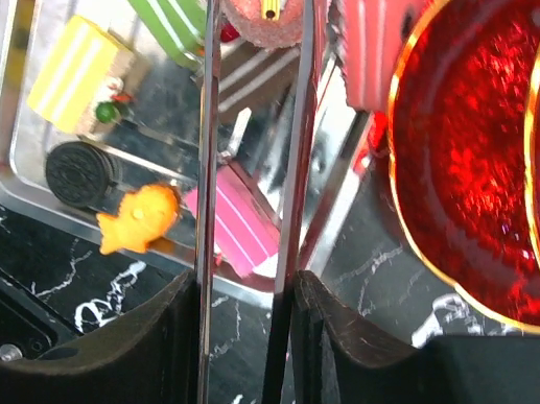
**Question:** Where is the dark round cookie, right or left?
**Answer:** Left.

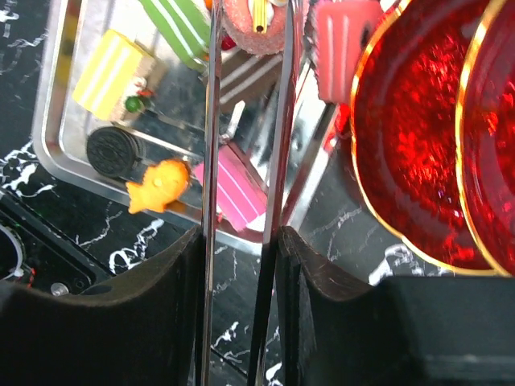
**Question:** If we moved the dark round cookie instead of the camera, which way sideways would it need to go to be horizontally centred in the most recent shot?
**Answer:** Right.

